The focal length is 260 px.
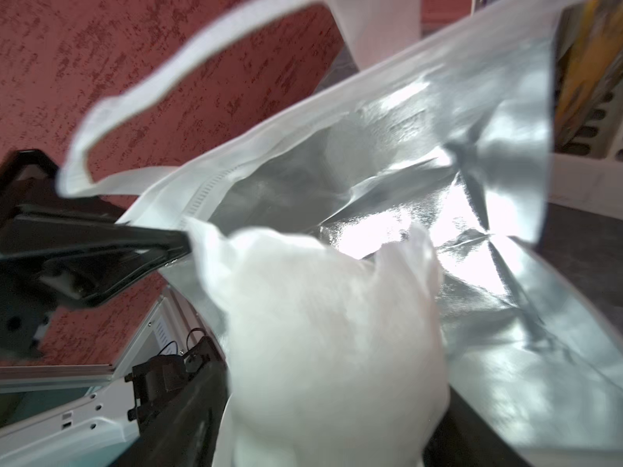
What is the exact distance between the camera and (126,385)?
36.2cm

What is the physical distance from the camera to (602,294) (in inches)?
10.42

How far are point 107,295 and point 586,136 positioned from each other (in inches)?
19.42

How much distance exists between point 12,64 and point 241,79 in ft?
1.135

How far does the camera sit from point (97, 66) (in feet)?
1.353

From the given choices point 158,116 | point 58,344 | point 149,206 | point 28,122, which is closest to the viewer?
point 149,206

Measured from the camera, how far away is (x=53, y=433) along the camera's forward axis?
308 millimetres

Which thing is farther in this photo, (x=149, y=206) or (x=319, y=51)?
(x=319, y=51)

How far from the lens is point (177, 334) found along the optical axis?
58.1 cm

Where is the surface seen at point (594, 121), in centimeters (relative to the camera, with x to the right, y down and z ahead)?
(33.6, -12.4, 30.6)

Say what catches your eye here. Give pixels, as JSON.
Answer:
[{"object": "ice pack", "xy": [329, 323]}]

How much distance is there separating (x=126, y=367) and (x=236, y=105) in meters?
0.636

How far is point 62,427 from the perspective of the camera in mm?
315

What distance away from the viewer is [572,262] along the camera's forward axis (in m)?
0.284

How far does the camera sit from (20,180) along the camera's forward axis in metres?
0.148

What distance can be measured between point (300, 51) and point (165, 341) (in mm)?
707

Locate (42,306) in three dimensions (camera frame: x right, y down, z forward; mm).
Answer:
(-154, 39, 151)

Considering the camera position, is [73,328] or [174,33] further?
[73,328]
